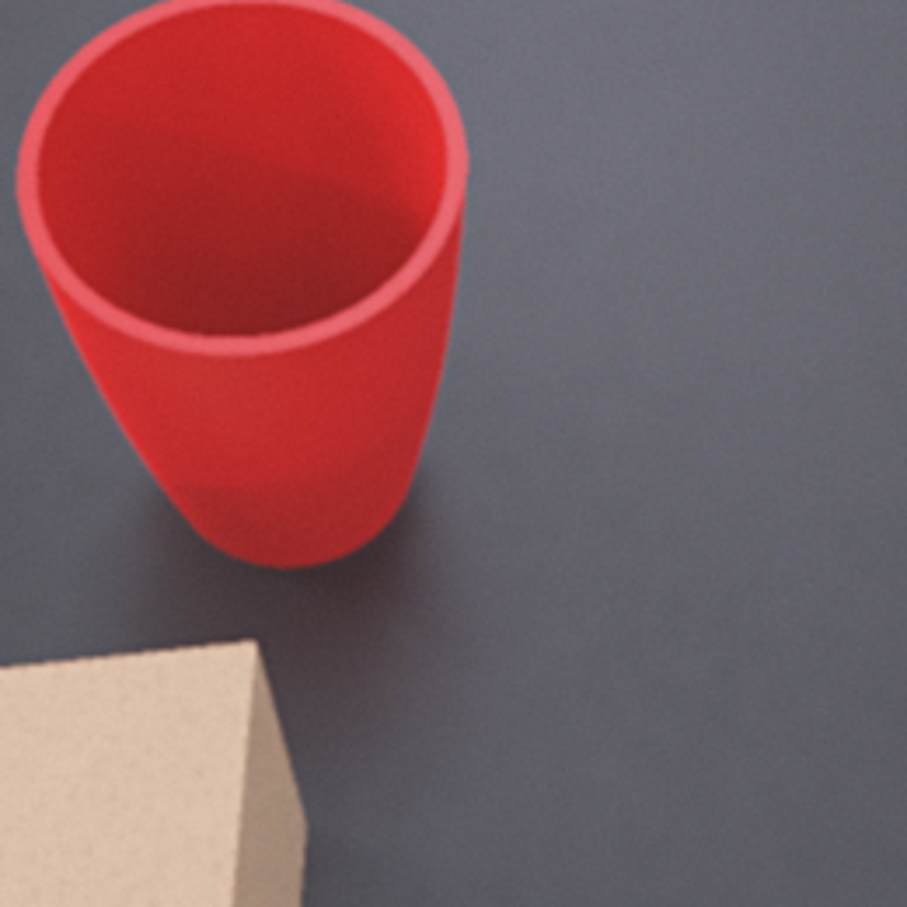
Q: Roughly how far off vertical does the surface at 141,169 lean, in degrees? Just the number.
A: 3
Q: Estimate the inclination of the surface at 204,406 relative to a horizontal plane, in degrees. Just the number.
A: 88
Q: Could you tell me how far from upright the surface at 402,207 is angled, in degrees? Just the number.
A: 4
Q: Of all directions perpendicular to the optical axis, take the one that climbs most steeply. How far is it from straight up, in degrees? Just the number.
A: 63
